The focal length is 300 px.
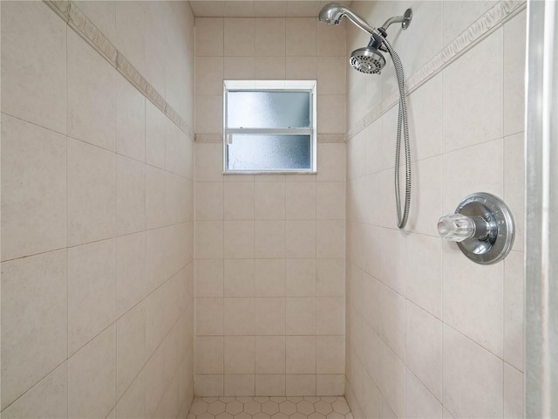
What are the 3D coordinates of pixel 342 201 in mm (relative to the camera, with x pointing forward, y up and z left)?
(2189, 60, -461)

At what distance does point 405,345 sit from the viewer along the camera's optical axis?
124cm

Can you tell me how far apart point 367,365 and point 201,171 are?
164 centimetres

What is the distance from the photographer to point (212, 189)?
2.16 meters

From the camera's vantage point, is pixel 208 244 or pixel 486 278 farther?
pixel 208 244

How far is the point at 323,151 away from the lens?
2.19 meters

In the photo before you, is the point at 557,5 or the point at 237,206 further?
the point at 237,206

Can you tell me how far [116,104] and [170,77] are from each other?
67 centimetres

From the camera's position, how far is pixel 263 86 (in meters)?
2.25

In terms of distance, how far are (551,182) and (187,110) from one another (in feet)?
6.51

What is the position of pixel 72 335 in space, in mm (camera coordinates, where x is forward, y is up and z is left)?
(799, -335, 549)

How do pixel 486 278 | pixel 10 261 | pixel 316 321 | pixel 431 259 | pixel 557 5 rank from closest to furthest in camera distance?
pixel 557 5, pixel 10 261, pixel 486 278, pixel 431 259, pixel 316 321

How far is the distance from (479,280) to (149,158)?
4.27ft

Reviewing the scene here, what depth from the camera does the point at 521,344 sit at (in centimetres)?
70

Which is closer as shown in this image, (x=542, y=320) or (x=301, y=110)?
(x=542, y=320)

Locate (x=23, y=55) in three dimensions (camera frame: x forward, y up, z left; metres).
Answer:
(0.64, 0.33, 0.54)

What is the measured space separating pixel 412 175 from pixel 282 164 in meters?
1.26

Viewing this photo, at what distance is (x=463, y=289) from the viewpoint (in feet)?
2.90

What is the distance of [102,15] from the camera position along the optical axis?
95 cm

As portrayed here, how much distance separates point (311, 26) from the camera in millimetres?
2160

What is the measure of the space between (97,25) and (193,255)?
5.01 feet

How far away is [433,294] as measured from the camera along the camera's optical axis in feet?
3.41

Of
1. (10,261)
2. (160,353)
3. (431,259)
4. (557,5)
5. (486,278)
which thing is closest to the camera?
(557,5)
